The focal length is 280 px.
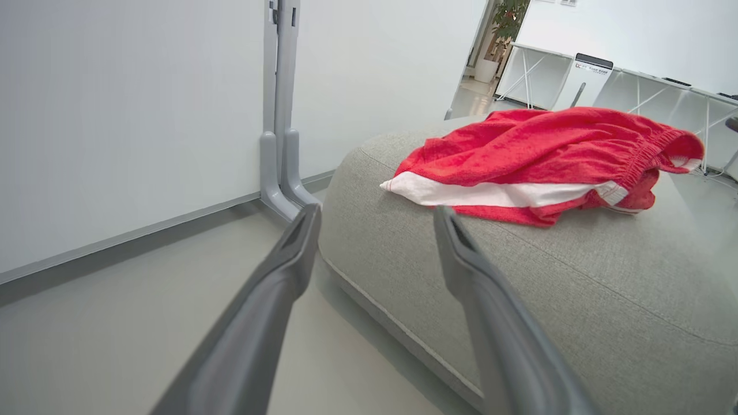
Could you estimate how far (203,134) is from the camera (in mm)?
552

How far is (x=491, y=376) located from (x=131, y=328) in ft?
1.97

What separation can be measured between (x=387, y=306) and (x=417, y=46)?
0.85m

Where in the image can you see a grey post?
(279,114)

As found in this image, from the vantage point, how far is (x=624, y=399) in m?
0.26

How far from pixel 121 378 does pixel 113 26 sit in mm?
508

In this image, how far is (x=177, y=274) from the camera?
0.56 meters

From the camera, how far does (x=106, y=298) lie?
48.3 cm

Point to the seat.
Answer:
(577,288)

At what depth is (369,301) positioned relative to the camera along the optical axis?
464 millimetres

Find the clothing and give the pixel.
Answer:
(536, 163)

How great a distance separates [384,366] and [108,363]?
42.9cm

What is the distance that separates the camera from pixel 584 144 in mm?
316

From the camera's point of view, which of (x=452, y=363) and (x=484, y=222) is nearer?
(x=484, y=222)

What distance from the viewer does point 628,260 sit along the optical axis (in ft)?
0.95

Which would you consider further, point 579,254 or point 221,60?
point 221,60

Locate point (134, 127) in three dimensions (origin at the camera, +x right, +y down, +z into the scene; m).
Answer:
(-0.391, -0.121, 0.458)

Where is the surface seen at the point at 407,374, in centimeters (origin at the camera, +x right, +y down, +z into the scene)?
(6.7, 30.3, 48.5)

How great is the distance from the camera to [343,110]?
0.83 m

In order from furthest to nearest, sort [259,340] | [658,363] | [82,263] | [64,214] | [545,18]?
[545,18]
[82,263]
[64,214]
[658,363]
[259,340]
